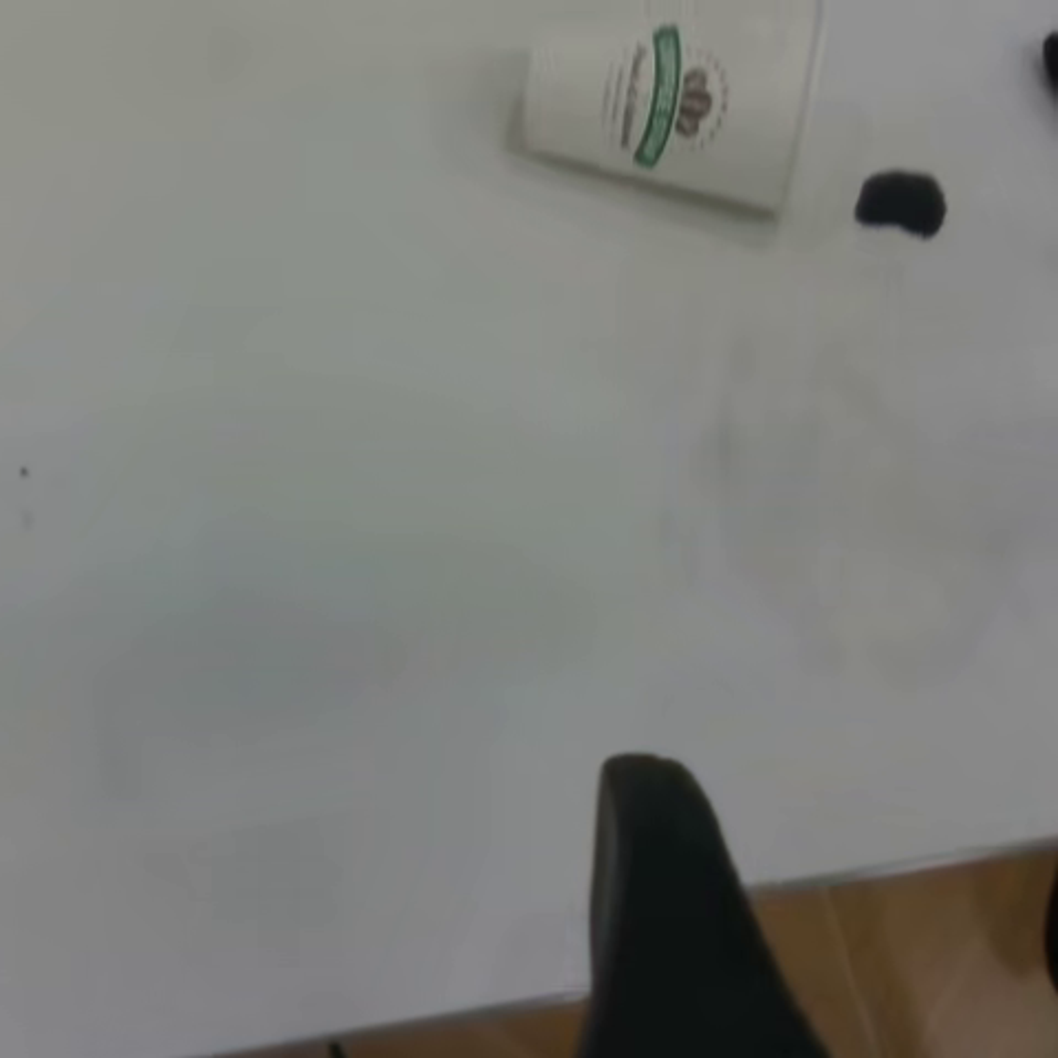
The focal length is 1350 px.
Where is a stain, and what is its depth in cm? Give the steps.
Position in the image: (898, 199)
Edges: (861, 193), (947, 210)
Span in pixels = √((947 - 861)² + (210 - 193)²) = 88 px
Physical span ≈ 3.9 cm
Distance = focal length × physical span / span in pixels = 1350 × 3.9 / 88 = 59.8 cm
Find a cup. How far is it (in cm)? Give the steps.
Position in the image: (684, 93)
Edges: (536, 46), (806, 109)
Span in pixels = √((806 - 536)² + (109 - 46)²) = 277 px
Physical span ≈ 12.3 cm
Distance = focal length × physical span / span in pixels = 1350 × 12.3 / 277 = 59.9 cm
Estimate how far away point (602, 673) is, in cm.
52.1
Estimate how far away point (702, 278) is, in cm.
60.3
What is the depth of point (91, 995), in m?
0.470
